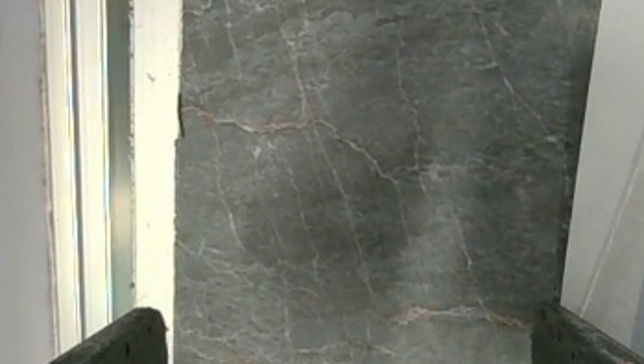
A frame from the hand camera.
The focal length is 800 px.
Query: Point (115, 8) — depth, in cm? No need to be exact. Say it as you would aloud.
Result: nineteen centimetres
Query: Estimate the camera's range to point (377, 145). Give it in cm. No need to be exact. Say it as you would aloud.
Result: sixteen centimetres
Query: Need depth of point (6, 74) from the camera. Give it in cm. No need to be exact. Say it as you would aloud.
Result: twenty-five centimetres
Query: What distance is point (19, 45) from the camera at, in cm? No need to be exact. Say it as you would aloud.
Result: twenty-five centimetres
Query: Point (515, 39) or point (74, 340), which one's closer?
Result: point (515, 39)
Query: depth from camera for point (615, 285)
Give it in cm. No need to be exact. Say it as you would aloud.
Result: fourteen centimetres
